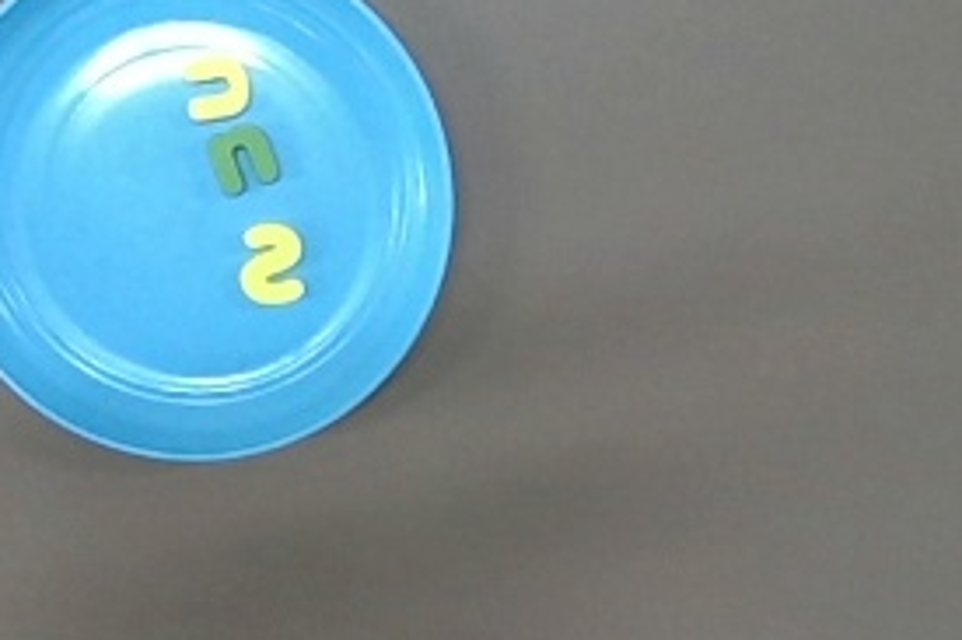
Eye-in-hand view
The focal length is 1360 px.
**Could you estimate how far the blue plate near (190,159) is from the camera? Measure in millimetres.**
521

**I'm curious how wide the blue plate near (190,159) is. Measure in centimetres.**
20

